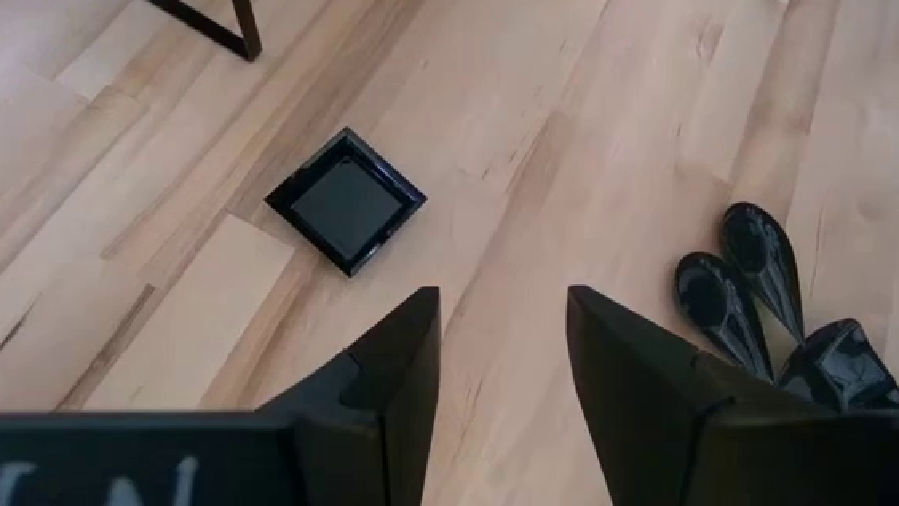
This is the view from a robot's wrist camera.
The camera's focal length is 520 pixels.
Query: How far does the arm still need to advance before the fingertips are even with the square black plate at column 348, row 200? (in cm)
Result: The approach depth from the fingertips to the square black plate at column 348, row 200 is about 18.0 centimeters.
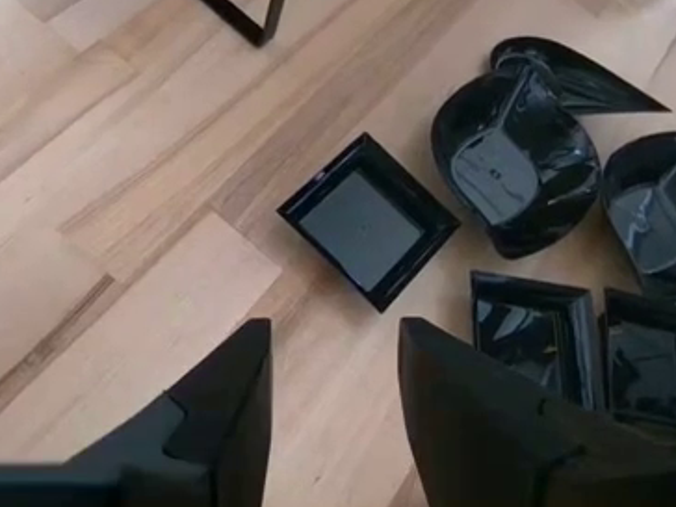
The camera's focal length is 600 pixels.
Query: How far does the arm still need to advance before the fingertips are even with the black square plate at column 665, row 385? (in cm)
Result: The approach depth from the fingertips to the black square plate at column 665, row 385 is about 14.1 centimeters.
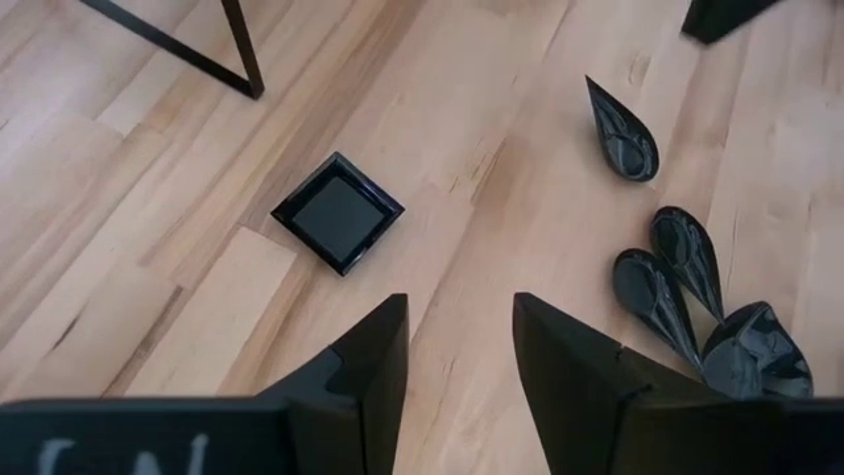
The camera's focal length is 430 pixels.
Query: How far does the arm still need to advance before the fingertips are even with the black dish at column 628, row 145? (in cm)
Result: The approach depth from the fingertips to the black dish at column 628, row 145 is about 25.6 centimeters.
